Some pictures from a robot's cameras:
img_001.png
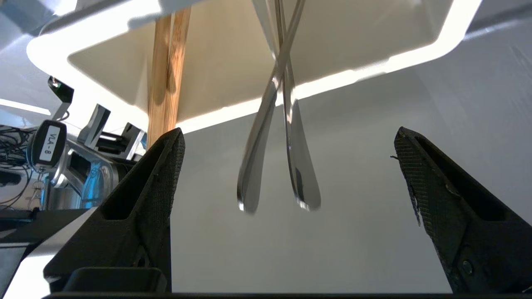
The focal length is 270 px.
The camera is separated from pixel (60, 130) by 0.312 meters.
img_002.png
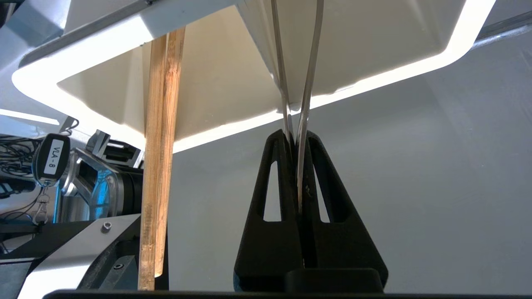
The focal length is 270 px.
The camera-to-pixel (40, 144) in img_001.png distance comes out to 0.297 meters.
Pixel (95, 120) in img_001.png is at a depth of 0.620 meters.
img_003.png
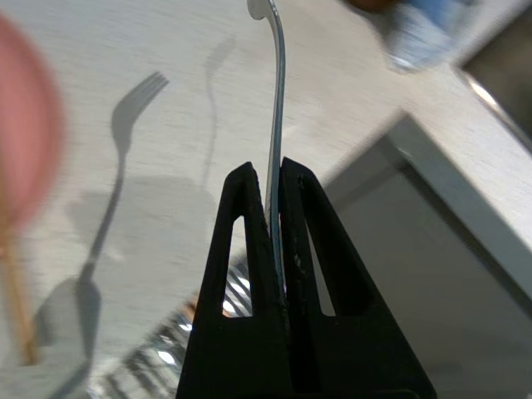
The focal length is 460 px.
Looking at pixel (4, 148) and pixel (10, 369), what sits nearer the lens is pixel (10, 369).
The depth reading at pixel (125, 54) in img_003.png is 0.328 meters.
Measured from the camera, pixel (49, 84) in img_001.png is 0.526 meters away.
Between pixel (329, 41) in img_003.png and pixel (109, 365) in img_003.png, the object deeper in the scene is pixel (329, 41) in img_003.png.
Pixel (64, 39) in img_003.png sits 0.313 meters from the camera.
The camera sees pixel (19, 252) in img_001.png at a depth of 0.253 meters.
